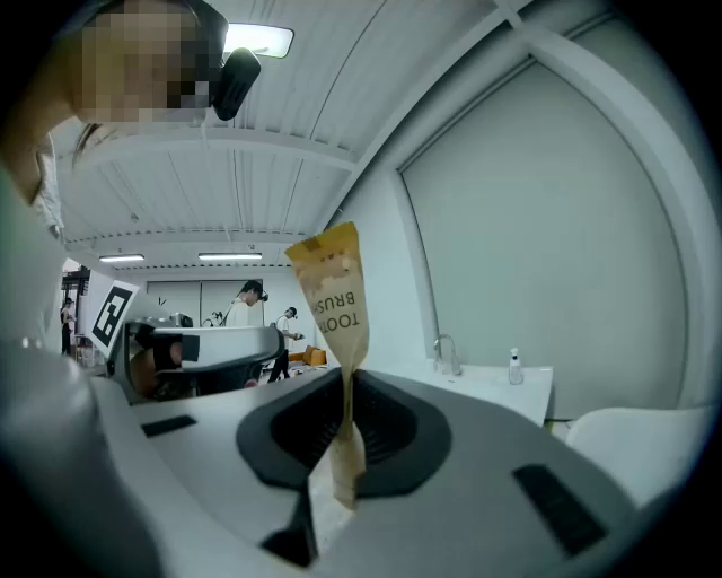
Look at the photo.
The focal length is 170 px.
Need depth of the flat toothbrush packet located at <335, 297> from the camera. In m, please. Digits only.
0.10
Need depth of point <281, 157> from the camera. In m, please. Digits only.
1.39
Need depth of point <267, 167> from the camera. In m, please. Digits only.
1.46
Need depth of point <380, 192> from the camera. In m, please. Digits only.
1.48
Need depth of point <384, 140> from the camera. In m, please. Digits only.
1.22
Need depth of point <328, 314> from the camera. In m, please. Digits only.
0.10
